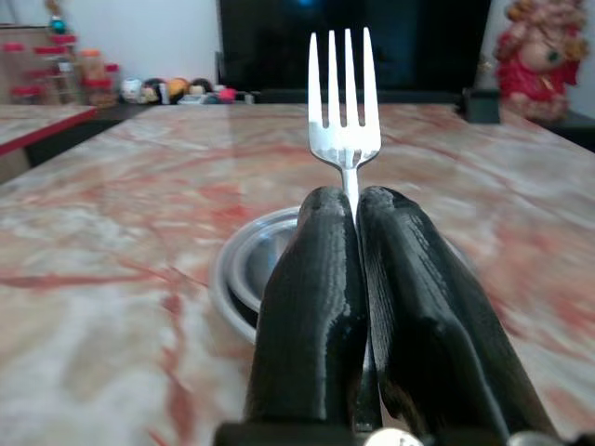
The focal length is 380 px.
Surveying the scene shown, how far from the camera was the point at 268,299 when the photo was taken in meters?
0.071

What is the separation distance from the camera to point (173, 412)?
209mm

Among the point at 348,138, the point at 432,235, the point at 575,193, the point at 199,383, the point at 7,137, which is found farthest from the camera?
the point at 7,137

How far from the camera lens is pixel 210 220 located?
15.98 inches

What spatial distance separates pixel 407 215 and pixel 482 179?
477 mm

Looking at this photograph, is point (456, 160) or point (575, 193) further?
point (456, 160)

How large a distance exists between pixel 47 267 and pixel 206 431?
0.233m

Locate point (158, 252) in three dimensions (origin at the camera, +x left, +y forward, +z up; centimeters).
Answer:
(13.1, 35.3, -3.1)

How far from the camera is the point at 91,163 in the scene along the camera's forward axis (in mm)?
583

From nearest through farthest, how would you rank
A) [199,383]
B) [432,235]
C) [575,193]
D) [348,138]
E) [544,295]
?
[432,235] < [348,138] < [199,383] < [544,295] < [575,193]

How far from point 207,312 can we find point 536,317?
23.8 centimetres

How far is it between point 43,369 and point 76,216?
0.229m

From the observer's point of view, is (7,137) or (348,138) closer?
(348,138)

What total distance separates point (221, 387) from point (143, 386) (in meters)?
0.047

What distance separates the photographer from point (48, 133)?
82.2 cm

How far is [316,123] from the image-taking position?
0.430ft

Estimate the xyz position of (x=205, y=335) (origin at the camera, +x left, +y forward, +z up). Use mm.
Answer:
(63, 258, -80)

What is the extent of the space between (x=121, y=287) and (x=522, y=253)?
13.84 inches

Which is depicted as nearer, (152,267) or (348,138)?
(348,138)

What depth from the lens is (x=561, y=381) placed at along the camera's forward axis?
0.224 m

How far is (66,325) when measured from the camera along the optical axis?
270 millimetres

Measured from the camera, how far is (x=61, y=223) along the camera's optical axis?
409 millimetres

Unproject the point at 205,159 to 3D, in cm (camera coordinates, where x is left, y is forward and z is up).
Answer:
(14.4, 58.9, 9.4)
